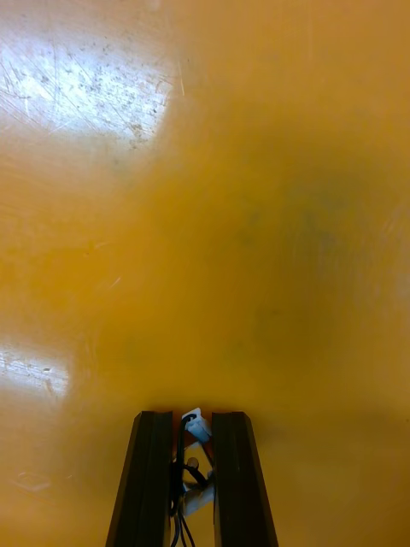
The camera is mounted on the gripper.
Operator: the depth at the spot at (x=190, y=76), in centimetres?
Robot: Estimated at 7.6 centimetres.
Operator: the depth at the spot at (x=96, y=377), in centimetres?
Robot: Estimated at 9.6 centimetres.
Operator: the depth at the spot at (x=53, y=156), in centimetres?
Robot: Estimated at 8.0 centimetres.
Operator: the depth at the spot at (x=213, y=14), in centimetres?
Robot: Estimated at 7.3 centimetres.
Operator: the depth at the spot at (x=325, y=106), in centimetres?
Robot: Estimated at 7.9 centimetres.
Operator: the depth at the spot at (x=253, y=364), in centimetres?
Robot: Estimated at 9.6 centimetres.
